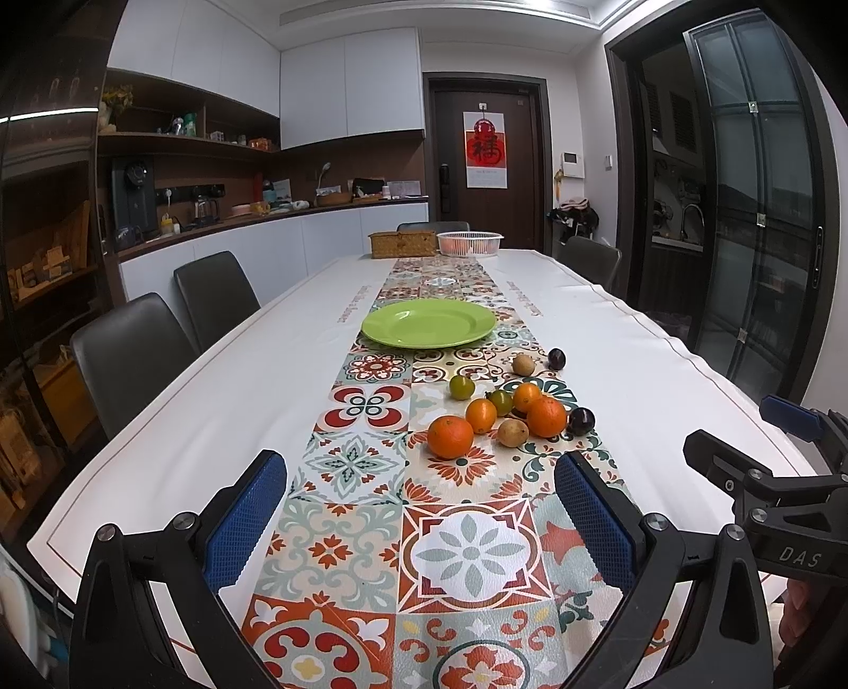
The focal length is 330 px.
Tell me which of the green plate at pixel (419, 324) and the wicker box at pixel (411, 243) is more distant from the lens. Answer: the wicker box
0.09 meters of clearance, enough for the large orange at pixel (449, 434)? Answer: yes
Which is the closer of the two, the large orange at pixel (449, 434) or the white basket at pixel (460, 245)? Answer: the large orange
